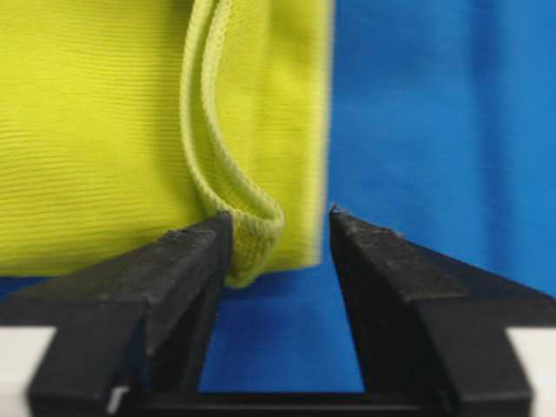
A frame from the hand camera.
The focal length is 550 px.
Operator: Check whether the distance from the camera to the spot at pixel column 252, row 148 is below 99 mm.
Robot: no
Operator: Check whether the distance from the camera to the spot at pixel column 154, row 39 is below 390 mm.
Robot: yes
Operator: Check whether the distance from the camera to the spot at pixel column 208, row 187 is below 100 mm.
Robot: no
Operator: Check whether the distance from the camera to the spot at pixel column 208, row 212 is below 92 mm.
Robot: no
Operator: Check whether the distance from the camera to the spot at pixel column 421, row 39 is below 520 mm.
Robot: yes
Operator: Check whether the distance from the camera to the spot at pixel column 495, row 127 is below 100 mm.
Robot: no
